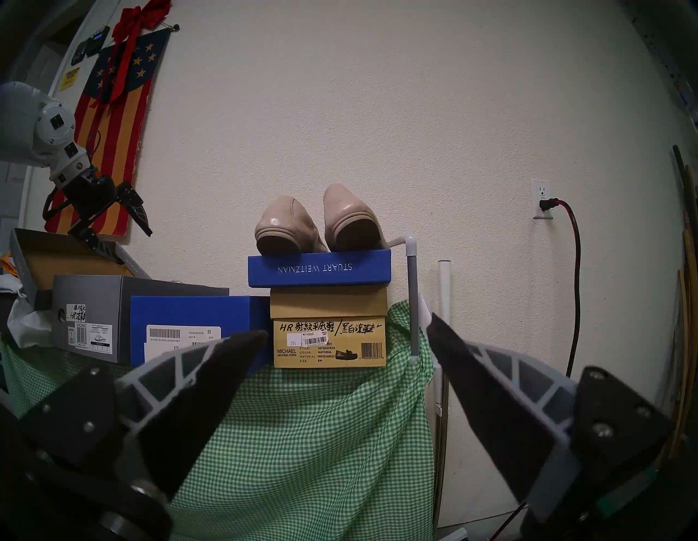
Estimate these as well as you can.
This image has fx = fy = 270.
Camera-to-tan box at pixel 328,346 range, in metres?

0.323 meters.

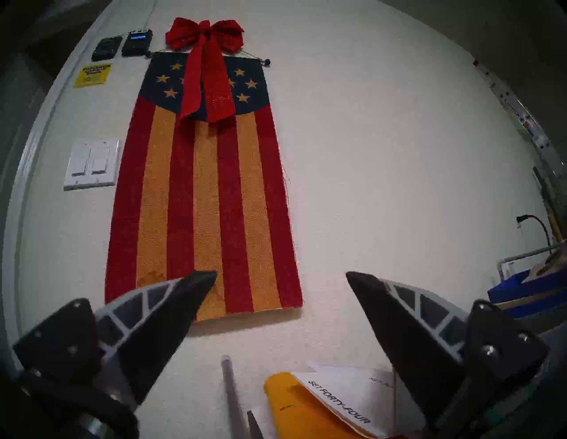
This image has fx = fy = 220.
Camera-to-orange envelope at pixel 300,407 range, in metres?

0.172 meters.

